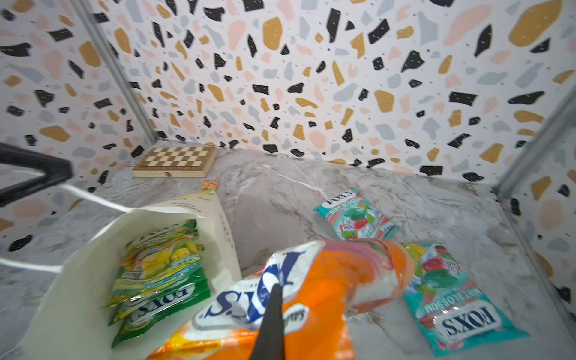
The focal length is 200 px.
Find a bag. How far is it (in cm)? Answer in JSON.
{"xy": [460, 321], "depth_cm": 29.8}
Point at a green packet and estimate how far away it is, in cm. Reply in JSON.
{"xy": [193, 293], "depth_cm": 33.3}
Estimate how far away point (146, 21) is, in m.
0.576
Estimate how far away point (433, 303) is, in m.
0.319
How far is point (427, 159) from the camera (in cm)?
56.7
